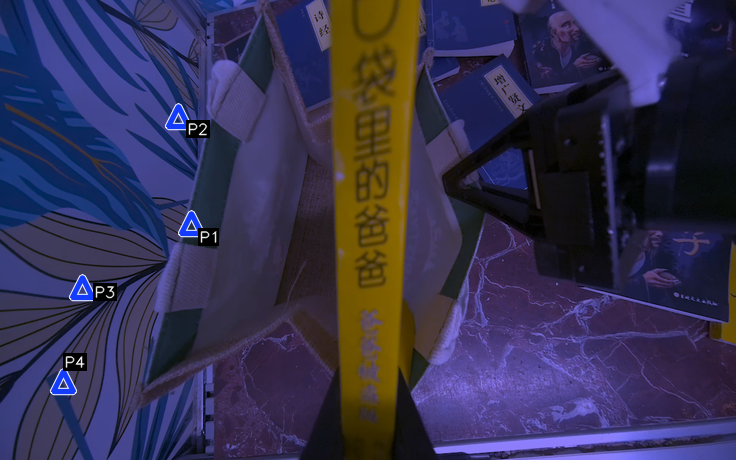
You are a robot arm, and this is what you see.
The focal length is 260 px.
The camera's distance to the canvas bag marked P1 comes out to 0.153 meters.
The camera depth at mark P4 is 0.263 meters.
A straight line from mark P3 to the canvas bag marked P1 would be 0.264 meters long.
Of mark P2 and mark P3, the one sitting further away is mark P2.
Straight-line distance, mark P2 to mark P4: 0.395 meters.
